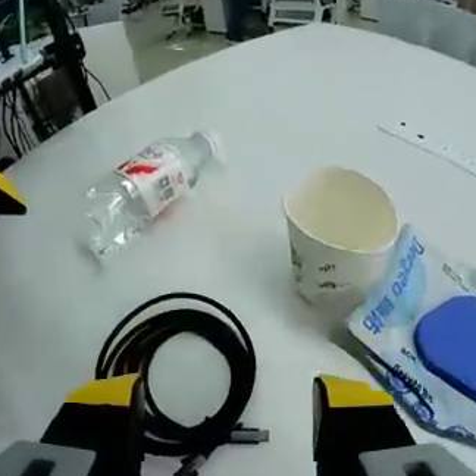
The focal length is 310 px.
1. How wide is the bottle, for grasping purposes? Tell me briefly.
Maybe 5.7 centimeters.
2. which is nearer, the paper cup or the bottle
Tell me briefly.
The paper cup sits closer.
